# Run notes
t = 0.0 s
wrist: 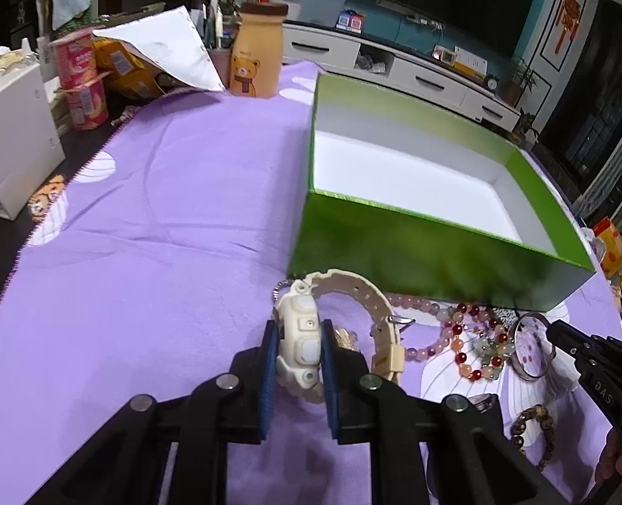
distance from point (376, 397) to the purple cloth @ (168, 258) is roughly 0.155 metres
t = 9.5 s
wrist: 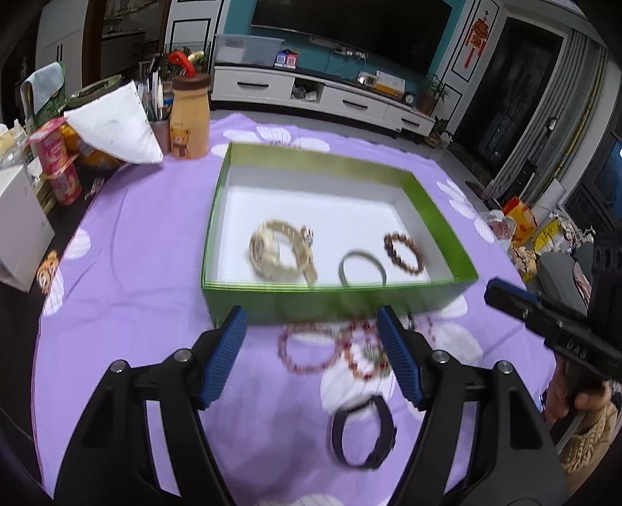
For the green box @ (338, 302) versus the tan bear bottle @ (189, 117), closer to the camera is the green box.
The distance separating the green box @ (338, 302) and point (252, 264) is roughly 0.105 metres.
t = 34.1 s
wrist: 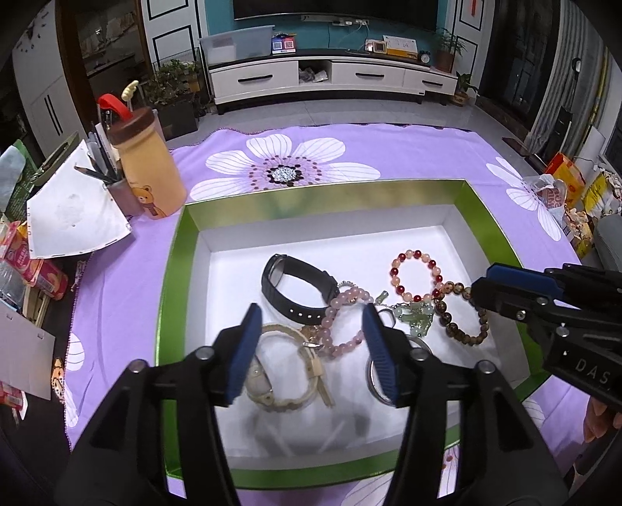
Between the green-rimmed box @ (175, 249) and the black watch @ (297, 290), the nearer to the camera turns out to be the green-rimmed box.
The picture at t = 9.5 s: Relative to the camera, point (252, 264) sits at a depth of 0.247 metres.
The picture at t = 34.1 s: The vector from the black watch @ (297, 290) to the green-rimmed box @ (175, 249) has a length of 0.113 metres.
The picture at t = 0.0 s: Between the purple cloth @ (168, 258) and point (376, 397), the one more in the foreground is point (376, 397).
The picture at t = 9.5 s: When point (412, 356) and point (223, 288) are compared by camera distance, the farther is point (223, 288).
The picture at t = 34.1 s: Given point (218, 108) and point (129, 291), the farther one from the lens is point (218, 108).
